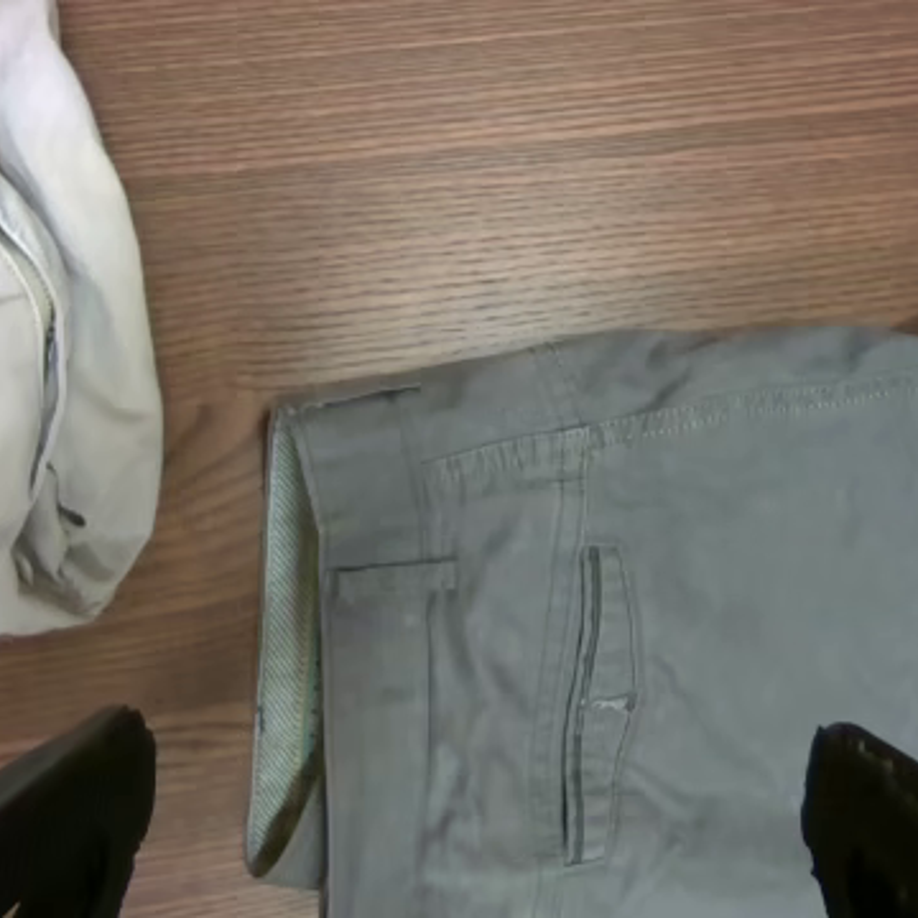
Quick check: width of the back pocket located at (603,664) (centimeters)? Something like 2.8 cm.
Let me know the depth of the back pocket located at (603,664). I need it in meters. Its depth is about 0.354 m.
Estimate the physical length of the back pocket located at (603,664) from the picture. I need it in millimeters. It measures roughly 135 mm.
